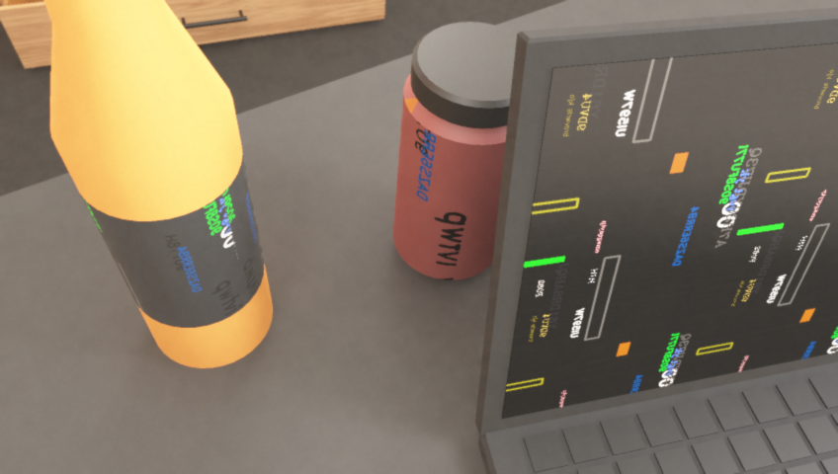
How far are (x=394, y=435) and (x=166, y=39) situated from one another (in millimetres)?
198

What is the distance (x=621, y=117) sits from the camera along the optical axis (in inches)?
8.12

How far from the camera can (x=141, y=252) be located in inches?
9.43

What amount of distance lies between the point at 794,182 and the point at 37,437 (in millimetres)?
334

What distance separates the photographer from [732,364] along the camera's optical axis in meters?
0.309

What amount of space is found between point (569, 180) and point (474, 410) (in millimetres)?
143

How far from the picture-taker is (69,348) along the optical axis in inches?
12.46

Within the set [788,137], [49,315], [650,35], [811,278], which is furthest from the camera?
[49,315]

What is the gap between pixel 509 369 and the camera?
27.0cm

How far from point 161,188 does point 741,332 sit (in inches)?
9.94

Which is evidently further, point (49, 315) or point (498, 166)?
point (49, 315)

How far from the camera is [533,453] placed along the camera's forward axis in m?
0.290

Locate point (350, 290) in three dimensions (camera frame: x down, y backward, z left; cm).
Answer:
(2.9, -34.9, 3.7)

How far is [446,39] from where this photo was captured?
0.915ft

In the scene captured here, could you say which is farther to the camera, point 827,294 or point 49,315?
point 49,315

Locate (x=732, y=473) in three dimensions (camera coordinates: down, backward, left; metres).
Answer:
(0.106, -0.291, -0.141)

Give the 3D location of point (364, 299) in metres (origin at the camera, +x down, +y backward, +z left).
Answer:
(0.034, -0.346, 0.029)

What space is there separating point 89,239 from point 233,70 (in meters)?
1.226

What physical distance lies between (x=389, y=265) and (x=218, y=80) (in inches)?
6.42

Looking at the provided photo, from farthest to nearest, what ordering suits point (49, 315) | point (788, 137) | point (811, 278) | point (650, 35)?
point (49, 315)
point (811, 278)
point (788, 137)
point (650, 35)

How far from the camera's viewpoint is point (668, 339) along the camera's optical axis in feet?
0.932

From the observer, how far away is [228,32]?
5.001 ft

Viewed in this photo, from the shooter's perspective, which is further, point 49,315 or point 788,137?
point 49,315
